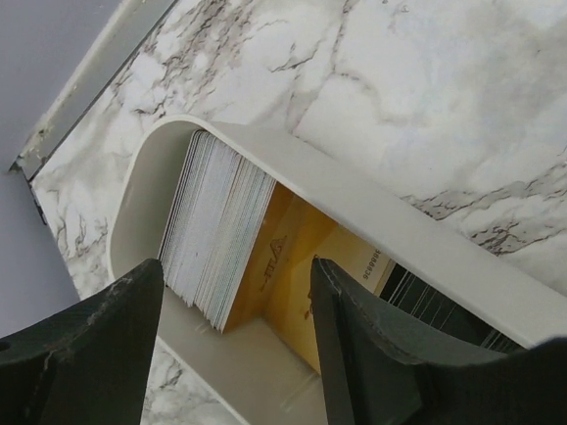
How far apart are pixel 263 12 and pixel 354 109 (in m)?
0.08

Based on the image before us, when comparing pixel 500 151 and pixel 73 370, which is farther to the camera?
pixel 500 151

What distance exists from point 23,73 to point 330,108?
249 mm

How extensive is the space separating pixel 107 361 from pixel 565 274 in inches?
7.20

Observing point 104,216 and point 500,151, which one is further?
point 104,216

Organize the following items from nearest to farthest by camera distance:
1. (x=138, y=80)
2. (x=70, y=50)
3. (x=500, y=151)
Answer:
(x=500, y=151)
(x=138, y=80)
(x=70, y=50)

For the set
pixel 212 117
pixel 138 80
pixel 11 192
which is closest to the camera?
pixel 212 117

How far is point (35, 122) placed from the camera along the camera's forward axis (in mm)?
370

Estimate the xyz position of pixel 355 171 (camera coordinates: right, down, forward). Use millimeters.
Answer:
(37, -21, 221)

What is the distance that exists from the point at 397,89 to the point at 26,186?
1.213 ft

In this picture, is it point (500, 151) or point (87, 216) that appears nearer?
point (500, 151)

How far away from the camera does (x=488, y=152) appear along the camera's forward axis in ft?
0.63

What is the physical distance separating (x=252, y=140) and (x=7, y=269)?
1.036 ft

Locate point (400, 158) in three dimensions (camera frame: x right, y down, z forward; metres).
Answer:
(0.057, -0.027, 0.211)

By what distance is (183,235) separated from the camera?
0.21 m

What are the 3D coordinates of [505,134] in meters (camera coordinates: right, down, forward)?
(0.096, -0.034, 0.188)

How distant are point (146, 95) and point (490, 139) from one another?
21.6 cm

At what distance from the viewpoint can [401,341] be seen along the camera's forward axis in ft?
0.26

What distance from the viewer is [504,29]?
0.604 ft

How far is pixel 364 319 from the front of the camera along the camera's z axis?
9.2 centimetres

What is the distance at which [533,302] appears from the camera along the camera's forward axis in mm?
155

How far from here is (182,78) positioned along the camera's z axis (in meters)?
0.27

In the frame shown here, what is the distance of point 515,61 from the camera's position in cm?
18.3
